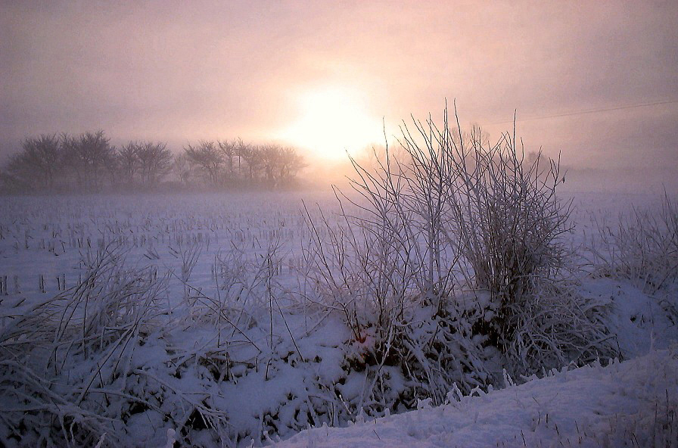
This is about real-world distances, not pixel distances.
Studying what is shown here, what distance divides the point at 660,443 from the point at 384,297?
2790mm

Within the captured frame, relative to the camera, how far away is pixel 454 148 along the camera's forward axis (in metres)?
4.66

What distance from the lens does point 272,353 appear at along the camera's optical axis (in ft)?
12.3

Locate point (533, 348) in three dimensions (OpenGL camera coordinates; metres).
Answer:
(2.30, -1.48, -4.29)

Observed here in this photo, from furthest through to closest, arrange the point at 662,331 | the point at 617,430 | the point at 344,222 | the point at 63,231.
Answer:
the point at 344,222, the point at 63,231, the point at 662,331, the point at 617,430

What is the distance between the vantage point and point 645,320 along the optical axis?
16.5 feet

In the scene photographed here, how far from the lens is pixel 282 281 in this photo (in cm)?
678

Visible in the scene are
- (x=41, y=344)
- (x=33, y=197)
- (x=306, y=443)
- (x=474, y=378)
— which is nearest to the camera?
(x=306, y=443)

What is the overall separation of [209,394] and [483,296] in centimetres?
338

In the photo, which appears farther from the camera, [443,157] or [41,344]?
[443,157]

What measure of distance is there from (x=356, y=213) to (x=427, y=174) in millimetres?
15278

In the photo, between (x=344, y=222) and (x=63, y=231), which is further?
(x=344, y=222)

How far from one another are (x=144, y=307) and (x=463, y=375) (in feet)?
11.3

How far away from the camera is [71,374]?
3102 millimetres

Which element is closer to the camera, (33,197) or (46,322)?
(46,322)

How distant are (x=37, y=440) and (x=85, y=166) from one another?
3805 cm

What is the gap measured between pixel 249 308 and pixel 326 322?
930 mm

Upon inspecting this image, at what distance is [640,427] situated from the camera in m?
1.60

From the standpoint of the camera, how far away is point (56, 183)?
29.2 meters

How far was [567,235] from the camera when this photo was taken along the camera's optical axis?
37.7 ft

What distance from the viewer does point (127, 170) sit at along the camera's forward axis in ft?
124

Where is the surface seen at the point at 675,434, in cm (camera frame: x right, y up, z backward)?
(138, -87, -149)

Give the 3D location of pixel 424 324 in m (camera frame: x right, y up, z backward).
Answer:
(1.02, -1.19, -4.30)
